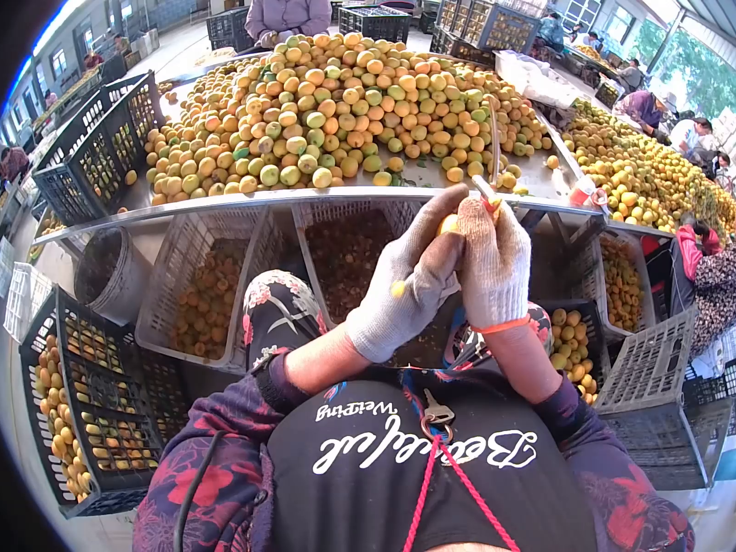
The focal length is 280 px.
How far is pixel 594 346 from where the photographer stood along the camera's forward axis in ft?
2.132

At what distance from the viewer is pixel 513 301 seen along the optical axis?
203mm

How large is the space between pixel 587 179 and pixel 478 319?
0.690 meters

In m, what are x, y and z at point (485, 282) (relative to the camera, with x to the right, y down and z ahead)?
(0.089, 0.005, 0.201)

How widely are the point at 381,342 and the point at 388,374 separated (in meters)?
0.050

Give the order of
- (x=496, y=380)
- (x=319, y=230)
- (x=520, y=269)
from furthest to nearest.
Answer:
1. (x=319, y=230)
2. (x=496, y=380)
3. (x=520, y=269)

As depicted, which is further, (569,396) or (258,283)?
(258,283)

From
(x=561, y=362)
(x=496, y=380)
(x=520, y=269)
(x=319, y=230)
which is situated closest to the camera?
(x=520, y=269)

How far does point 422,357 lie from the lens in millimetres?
853

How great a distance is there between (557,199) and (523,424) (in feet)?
2.431

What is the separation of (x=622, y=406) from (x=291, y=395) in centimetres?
70.8

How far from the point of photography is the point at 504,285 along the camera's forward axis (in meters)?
0.199

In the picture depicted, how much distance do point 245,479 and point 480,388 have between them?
223mm

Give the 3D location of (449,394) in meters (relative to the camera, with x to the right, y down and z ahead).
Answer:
(0.075, 0.113, 0.243)

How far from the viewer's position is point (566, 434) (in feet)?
0.670

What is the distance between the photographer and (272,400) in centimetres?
24.1

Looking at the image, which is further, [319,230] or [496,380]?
[319,230]

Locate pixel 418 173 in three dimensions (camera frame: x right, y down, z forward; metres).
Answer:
(0.125, -0.263, 0.683)

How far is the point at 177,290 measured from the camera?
782 mm

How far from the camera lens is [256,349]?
44.7 centimetres

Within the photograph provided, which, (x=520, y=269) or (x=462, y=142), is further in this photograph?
(x=462, y=142)

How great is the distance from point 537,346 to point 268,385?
0.847 feet

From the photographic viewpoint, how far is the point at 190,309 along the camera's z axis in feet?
2.613
